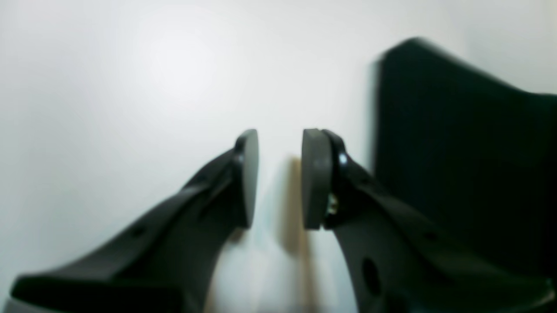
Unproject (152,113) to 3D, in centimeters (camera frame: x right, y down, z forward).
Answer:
(-6.5, -2.3, 11.8)

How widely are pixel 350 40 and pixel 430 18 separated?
0.285 ft

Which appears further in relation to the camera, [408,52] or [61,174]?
[408,52]

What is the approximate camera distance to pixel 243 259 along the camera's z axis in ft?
0.408

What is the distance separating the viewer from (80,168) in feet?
0.346

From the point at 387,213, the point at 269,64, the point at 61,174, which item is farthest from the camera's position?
the point at 269,64

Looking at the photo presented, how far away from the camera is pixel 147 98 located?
4.63 inches

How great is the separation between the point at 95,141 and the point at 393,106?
0.179 metres

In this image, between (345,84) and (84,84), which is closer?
(84,84)

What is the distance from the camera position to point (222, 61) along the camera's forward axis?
132 mm

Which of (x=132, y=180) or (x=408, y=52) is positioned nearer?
(x=132, y=180)

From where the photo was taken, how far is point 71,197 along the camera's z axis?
0.103 metres

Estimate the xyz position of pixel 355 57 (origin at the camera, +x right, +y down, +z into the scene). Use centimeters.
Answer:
(5.0, -7.0, 16.3)

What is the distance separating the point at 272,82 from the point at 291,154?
4.5cm

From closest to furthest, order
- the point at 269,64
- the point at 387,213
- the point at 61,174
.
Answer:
the point at 387,213 → the point at 61,174 → the point at 269,64

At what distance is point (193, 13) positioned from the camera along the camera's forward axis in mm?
130

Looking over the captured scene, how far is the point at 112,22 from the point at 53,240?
0.343 feet

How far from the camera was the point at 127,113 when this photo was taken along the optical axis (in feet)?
0.374

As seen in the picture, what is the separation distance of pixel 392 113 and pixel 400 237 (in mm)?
129

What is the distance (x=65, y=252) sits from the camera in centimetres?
9.9

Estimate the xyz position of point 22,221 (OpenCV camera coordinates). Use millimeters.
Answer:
(-107, 26, 95)

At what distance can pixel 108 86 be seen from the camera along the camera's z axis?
11.2 centimetres
